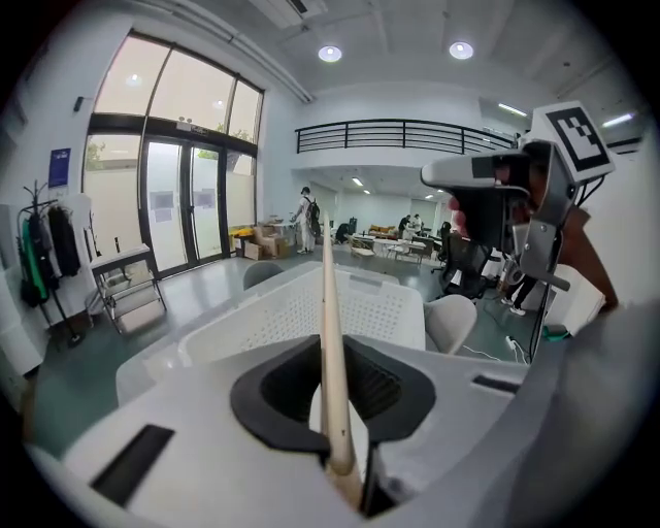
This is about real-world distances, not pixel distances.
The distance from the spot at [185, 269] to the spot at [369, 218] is 7.32 meters.
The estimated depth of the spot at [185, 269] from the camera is 2.26 meters.
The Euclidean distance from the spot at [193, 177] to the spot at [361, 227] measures 6.96 meters.
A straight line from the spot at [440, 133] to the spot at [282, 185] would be 4.27 meters long.
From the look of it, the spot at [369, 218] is 7.41 meters from the camera.
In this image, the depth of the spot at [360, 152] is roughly 3.32 meters.
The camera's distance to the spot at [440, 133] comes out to 2.59 meters.
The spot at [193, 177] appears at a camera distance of 2.01 meters.
